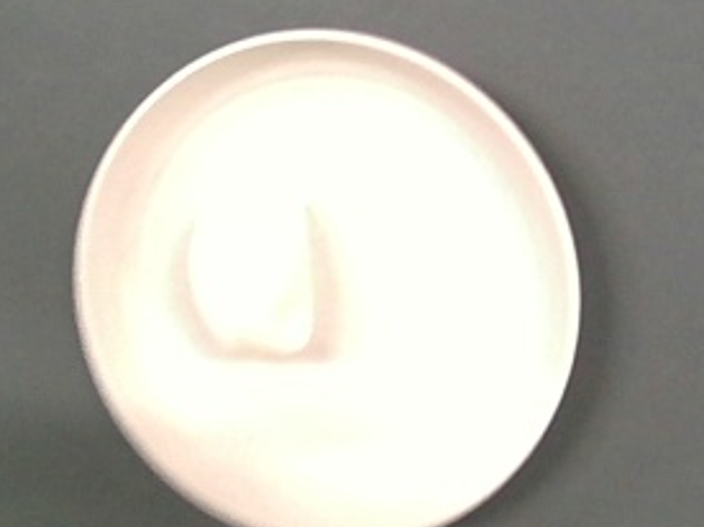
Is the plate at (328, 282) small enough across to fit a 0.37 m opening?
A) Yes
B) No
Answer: A
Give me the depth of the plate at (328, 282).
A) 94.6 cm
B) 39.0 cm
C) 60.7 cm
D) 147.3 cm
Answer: B
